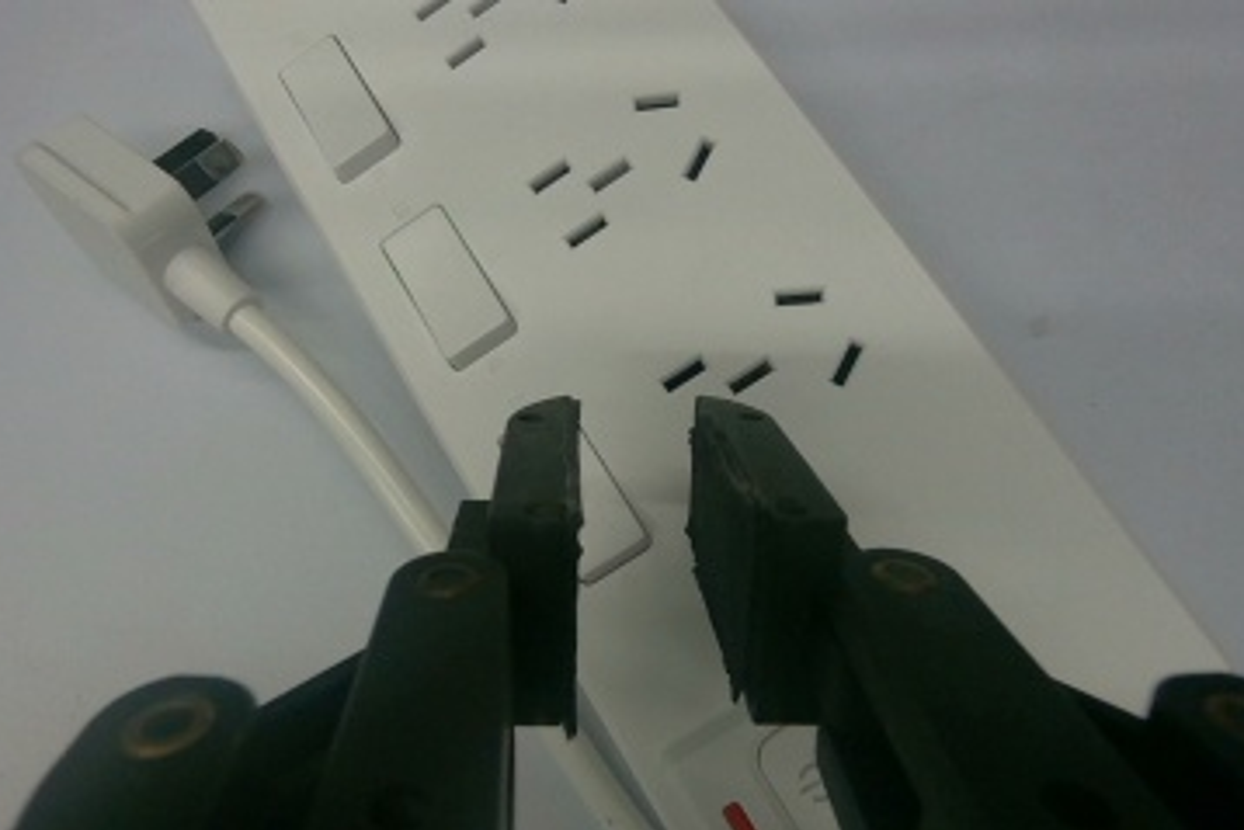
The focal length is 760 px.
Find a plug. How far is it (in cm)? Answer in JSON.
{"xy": [116, 196], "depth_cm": 14.0}
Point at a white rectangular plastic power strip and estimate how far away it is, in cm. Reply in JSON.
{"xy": [613, 241], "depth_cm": 13.3}
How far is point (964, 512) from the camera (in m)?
0.117
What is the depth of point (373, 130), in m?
0.142
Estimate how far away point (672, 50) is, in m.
0.137
